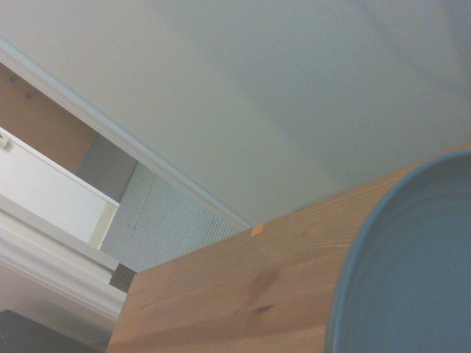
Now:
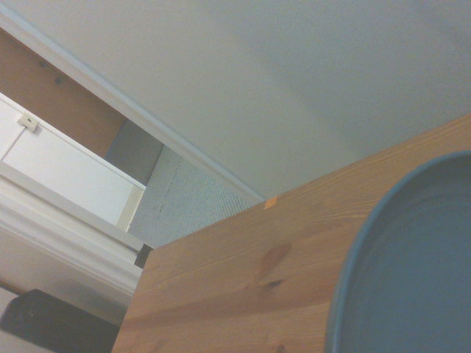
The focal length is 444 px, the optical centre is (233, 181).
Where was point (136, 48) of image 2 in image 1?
[124, 76]
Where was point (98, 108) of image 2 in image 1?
[71, 123]
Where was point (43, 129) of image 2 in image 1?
[15, 145]
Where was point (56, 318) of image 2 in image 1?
[28, 340]
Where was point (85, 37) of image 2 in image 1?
[73, 64]
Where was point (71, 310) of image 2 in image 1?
[44, 332]
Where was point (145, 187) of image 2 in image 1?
[118, 204]
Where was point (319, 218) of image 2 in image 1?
[305, 246]
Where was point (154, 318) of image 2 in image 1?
[141, 342]
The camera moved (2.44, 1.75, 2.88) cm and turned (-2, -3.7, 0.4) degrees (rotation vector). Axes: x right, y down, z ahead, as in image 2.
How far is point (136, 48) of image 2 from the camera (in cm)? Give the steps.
Same point in image 1: (124, 76)
Lens distortion: small
Without the rotation = (124, 76) rotated by (2, 3.7, -0.4) degrees = (152, 62)
Disparity in x = 152 - 136 = 16 px
Pixels from centre = 152 - 233 = -81 px
Depth = (focal length × move right - pixels from centre × move ahead) / disparity = (444 × 2.44 - (-81) × 2.88) / 16 = (1083.36 - (-233.28)) / 16 = 1316.64 / 16 = 82.3 cm
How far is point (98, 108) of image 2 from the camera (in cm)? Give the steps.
Same point in image 1: (71, 123)
Lens distortion: small
Without the rotation = (71, 123) rotated by (2, 3.7, -0.4) degrees = (102, 110)
Disparity in x = 102 - 98 = 4 px, too small to triangulate
Depth ≈ 454.3 cm
